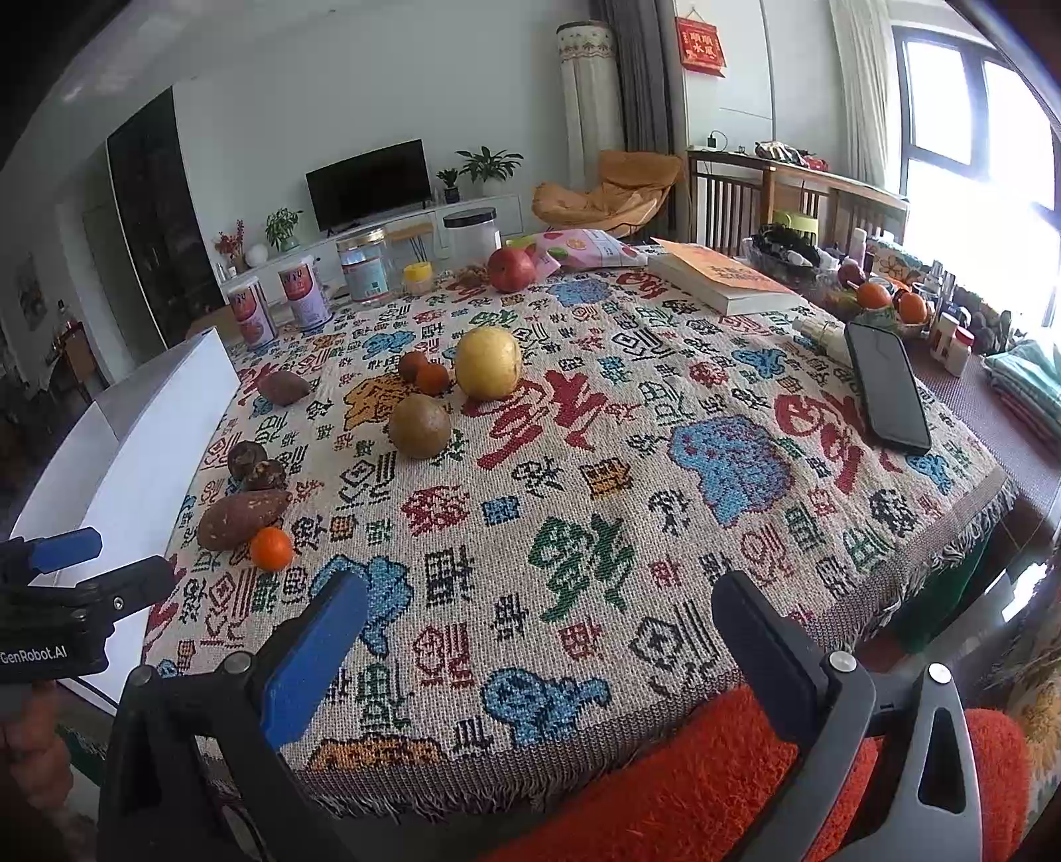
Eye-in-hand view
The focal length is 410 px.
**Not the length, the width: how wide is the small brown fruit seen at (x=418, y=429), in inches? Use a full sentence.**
The real width of the small brown fruit seen at (x=418, y=429) is roughly 1.8 inches.

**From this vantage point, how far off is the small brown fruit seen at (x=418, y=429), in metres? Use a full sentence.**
The range from the camera to the small brown fruit seen at (x=418, y=429) is 0.287 metres.

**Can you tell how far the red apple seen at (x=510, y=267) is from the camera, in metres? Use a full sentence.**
The distance from the camera to the red apple seen at (x=510, y=267) is 0.520 metres.

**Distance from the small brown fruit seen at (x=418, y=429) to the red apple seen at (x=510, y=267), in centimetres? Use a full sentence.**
As the crow flies, the red apple seen at (x=510, y=267) to the small brown fruit seen at (x=418, y=429) is 33.8 centimetres.

